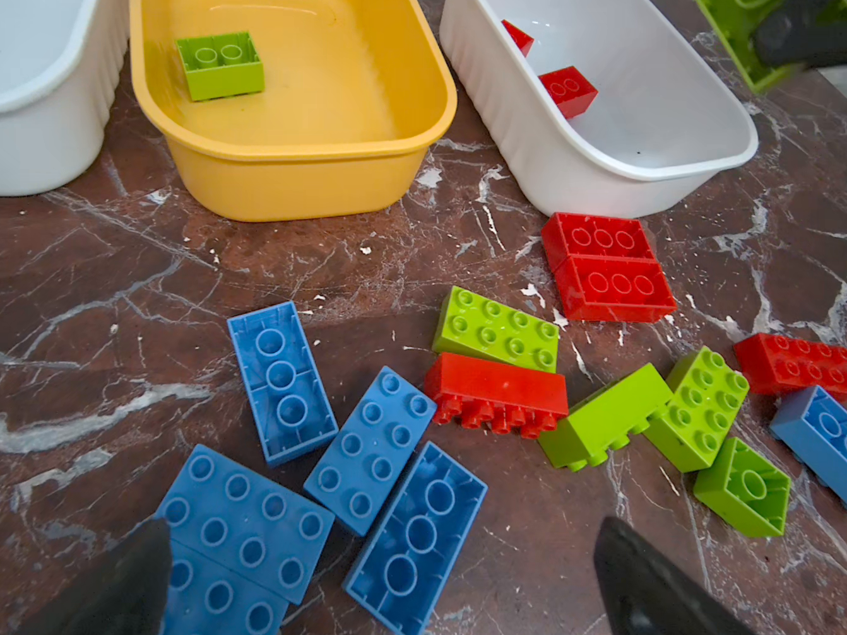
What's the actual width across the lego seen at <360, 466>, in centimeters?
3.2
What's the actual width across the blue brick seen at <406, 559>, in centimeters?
3.3
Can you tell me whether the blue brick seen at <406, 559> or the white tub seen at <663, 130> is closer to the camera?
blue brick
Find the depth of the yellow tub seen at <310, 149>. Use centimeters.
19.7
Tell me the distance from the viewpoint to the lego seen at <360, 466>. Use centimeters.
18.4
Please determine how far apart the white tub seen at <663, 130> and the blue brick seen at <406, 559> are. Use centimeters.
35.9
